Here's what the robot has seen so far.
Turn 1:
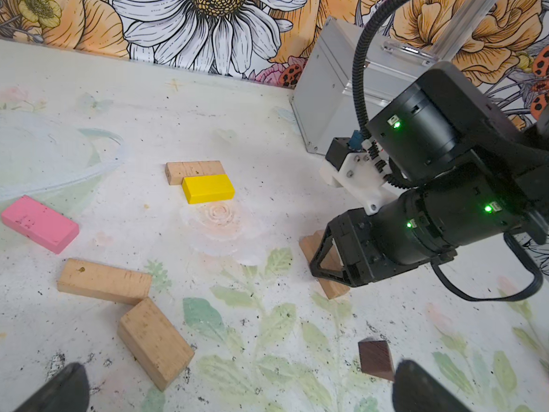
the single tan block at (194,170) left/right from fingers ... left 58 millimetres
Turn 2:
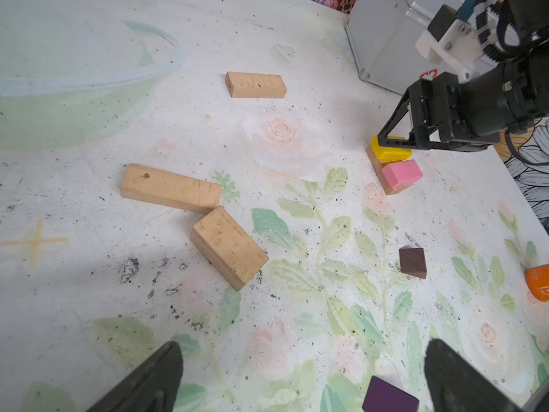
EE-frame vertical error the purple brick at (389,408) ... down 150 millimetres
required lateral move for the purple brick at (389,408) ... right
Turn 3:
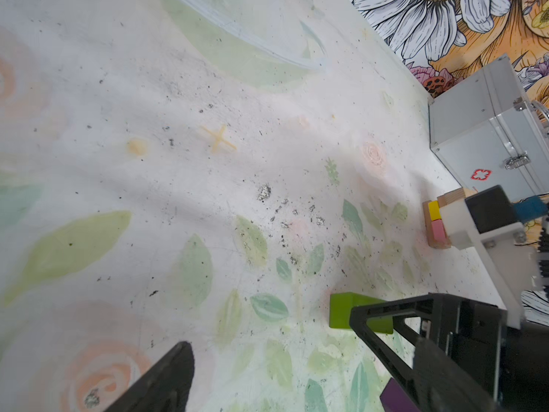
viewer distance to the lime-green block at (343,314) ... 235 millimetres
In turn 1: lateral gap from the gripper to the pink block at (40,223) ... left 186 millimetres
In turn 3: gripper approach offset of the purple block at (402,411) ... 75 millimetres
